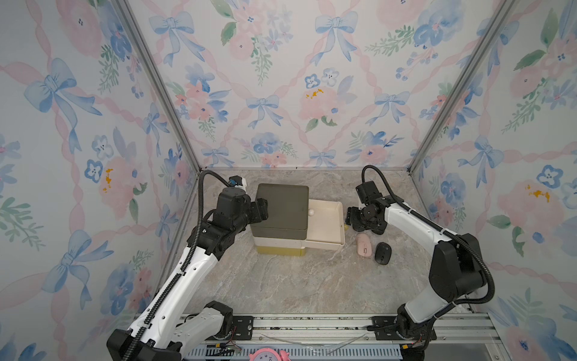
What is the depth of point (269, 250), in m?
0.930
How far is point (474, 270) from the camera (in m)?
0.474
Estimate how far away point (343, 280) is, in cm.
86.2
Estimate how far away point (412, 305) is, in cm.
63.7
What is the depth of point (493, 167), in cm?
76.8
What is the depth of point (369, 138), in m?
1.129
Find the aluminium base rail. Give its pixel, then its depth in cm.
(455, 329), 76.9 cm
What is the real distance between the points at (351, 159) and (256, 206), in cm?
76.7
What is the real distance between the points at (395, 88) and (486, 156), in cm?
42.3
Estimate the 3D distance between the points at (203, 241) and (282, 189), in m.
0.424
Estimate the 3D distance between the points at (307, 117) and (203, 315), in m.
0.866
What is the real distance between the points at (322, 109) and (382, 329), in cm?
88.8
